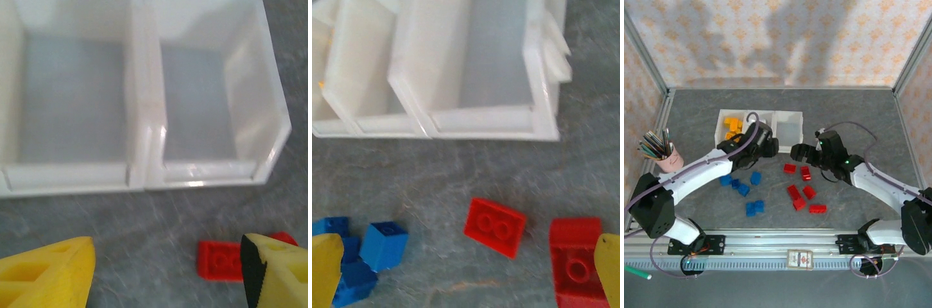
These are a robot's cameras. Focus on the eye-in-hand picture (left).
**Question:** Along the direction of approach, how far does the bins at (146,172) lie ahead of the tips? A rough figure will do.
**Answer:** 11 cm or so.

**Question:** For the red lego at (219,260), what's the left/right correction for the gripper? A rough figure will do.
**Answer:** Best guess: 5 cm to the right.

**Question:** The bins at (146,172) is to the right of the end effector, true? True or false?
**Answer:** False.

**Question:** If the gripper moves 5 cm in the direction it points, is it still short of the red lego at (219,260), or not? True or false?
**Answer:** True.

